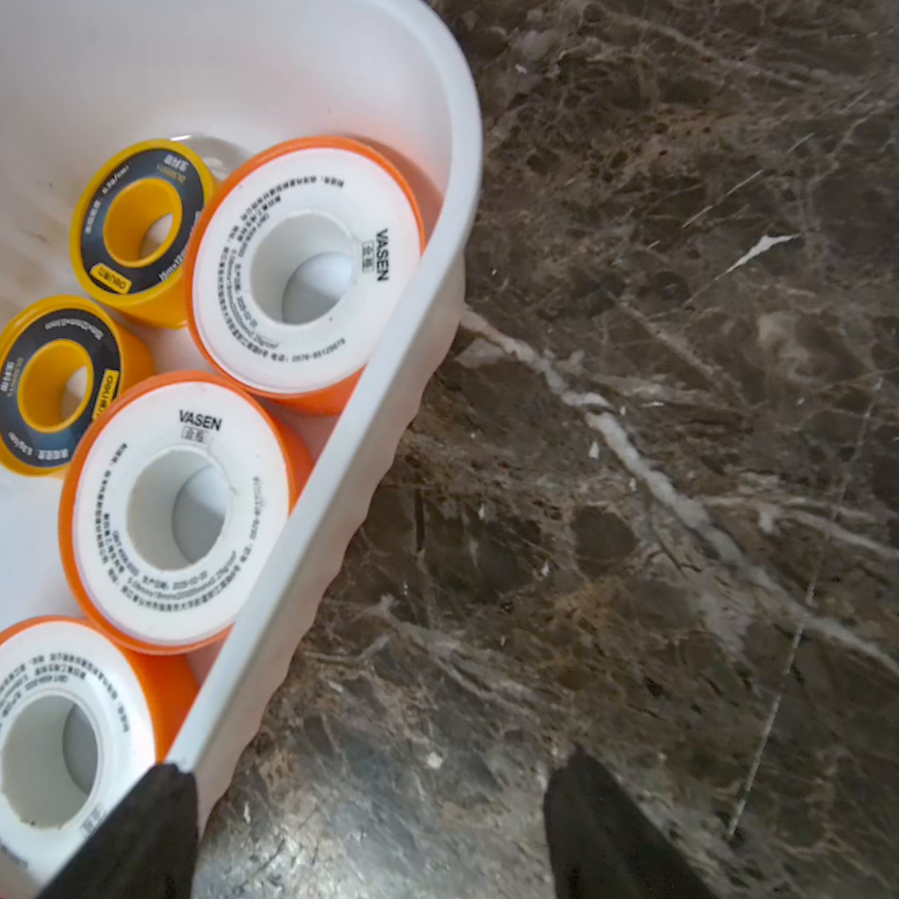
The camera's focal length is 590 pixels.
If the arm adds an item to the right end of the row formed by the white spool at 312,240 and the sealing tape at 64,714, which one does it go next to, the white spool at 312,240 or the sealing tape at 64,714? the white spool
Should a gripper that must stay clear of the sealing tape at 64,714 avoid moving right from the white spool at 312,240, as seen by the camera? no
